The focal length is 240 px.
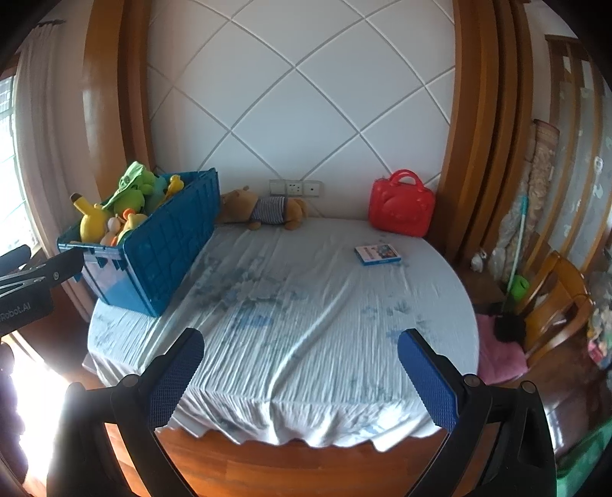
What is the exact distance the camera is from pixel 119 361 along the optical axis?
0.48 meters

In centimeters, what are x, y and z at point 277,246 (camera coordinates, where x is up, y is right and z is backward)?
(5.8, -9.5, -93.9)

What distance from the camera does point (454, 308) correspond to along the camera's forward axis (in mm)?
677

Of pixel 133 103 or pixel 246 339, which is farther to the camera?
pixel 133 103

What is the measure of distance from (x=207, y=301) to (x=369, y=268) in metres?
0.57

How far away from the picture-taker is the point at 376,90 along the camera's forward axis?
791mm

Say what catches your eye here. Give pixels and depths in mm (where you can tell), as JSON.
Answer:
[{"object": "wrinkled light blue cloth", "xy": [306, 306], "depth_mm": 697}, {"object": "green broom", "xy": [516, 283]}, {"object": "small blue booklet", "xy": [378, 254], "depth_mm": 887}, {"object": "red toy case", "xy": [402, 208], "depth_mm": 940}, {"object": "blue crate", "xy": [160, 249], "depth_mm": 553}, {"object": "brown plush bear", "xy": [264, 208], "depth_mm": 1016}]

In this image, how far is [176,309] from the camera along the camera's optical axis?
2.162 ft

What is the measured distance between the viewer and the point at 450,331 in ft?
1.99

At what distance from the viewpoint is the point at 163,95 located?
79.1 centimetres

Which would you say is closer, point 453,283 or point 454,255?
point 453,283

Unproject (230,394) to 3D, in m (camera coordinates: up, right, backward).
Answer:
(-0.311, -0.165, -0.471)

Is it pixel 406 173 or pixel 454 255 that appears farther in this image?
pixel 454 255

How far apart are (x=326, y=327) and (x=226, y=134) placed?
0.93 metres

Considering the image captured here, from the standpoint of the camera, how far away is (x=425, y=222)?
3.114 ft

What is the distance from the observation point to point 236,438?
0.70 meters

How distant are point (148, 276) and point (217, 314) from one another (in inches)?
9.32

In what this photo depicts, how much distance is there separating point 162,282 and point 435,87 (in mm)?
1329
